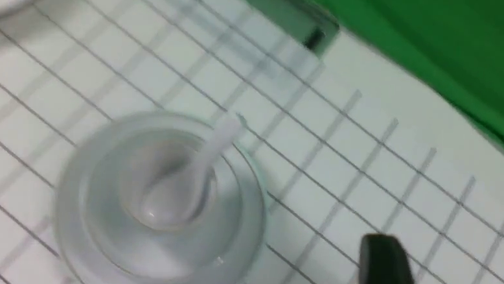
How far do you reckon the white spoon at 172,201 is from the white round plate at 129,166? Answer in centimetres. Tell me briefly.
Best guess: 5 centimeters.
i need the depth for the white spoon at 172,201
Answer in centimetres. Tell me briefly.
Close to 50 centimeters.
